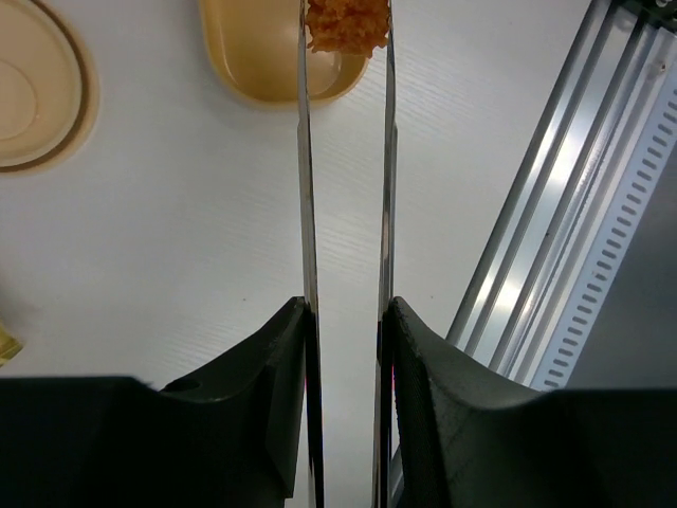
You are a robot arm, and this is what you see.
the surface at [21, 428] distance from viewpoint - 3.3 cm.
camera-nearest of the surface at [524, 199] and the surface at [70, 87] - The surface at [70, 87].
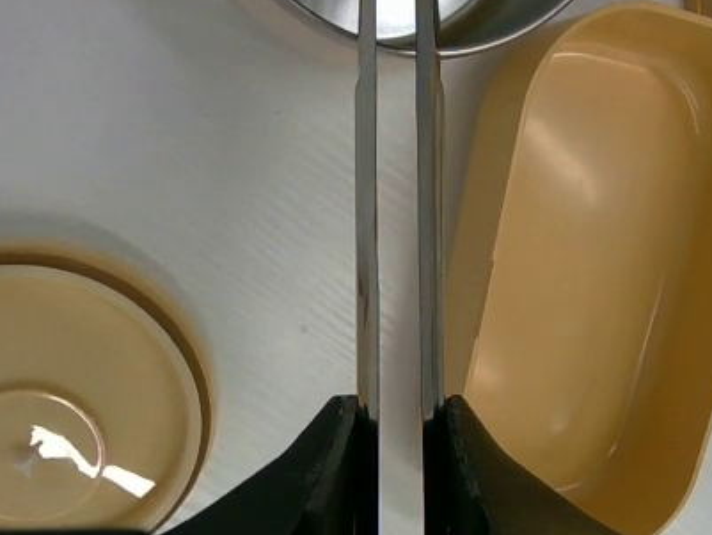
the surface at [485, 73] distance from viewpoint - 24.1 cm.
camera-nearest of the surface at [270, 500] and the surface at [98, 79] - The surface at [270, 500].
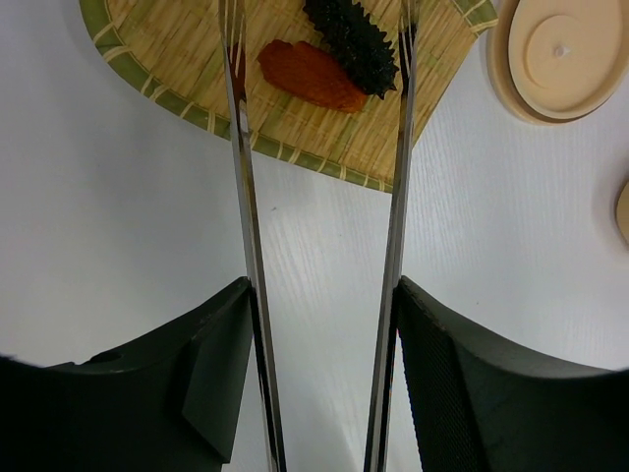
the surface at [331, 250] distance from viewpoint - 28.6 cm.
